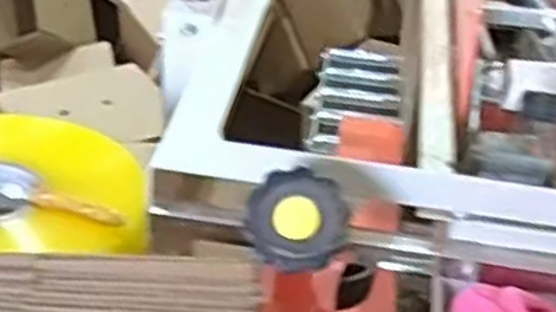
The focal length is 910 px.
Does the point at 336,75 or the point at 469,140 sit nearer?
the point at 469,140

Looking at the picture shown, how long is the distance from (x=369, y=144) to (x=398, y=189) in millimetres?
599

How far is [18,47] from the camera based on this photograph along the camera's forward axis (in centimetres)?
234.0

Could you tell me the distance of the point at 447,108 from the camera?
77.1 centimetres

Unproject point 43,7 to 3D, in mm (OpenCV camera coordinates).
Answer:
(-594, -375, 2298)

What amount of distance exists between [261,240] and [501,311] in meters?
0.158

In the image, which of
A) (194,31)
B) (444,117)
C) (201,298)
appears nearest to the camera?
(201,298)

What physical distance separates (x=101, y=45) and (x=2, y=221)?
178.0 centimetres

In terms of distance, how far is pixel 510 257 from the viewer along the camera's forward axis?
0.624 m

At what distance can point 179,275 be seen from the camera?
0.580 m

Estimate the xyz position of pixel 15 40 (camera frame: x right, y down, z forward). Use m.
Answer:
(-0.680, -0.298, 2.343)

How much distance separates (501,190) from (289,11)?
1593 millimetres

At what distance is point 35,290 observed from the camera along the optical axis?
1.837ft

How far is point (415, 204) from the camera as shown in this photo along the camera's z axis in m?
0.632

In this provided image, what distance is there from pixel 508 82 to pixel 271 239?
219 millimetres

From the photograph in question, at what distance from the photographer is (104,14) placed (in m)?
2.540

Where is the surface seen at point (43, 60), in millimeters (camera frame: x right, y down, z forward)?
(-618, -252, 2382)

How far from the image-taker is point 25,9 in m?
2.319

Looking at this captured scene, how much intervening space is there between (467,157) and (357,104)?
0.714 meters

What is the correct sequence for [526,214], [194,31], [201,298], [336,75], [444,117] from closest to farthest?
[201,298] < [526,214] < [444,117] < [194,31] < [336,75]

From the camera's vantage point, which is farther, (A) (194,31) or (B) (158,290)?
(A) (194,31)

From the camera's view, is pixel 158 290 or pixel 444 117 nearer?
pixel 158 290

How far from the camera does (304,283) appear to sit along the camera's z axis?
656 millimetres
